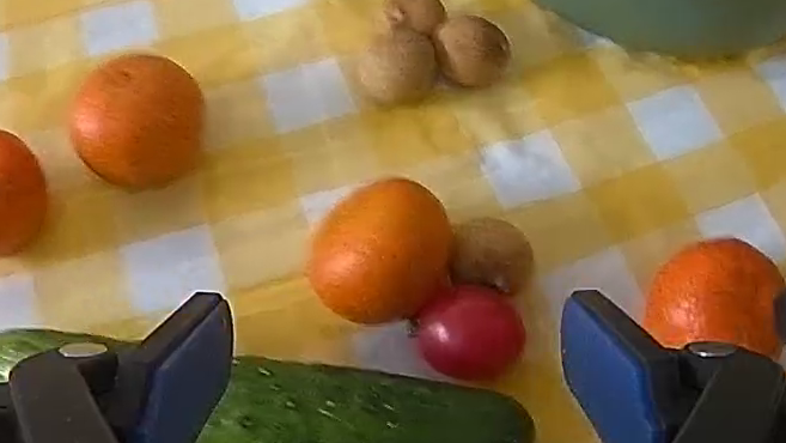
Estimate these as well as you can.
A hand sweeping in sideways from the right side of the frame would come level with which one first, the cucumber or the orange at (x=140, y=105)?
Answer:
The cucumber
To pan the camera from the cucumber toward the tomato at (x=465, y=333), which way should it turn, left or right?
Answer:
Right
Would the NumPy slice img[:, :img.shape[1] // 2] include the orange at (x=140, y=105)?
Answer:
Yes
